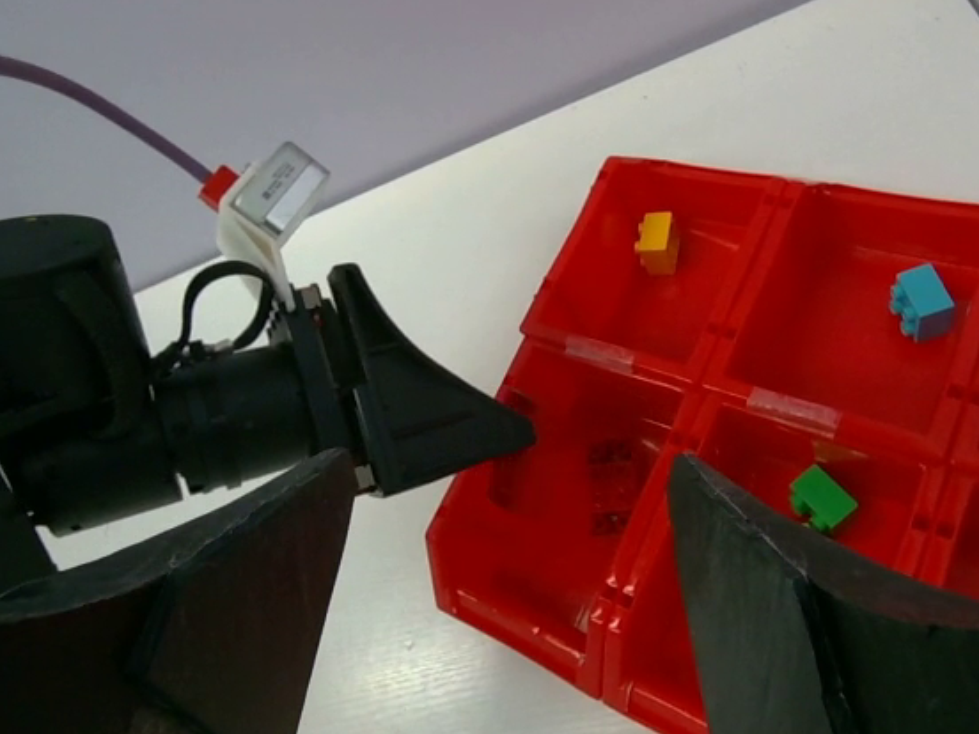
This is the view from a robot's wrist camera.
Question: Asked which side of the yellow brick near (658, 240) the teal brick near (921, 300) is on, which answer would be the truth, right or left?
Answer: right

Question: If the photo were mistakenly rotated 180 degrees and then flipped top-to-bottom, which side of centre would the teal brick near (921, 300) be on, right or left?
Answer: left

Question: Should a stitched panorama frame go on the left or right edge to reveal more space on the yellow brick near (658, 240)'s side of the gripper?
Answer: right

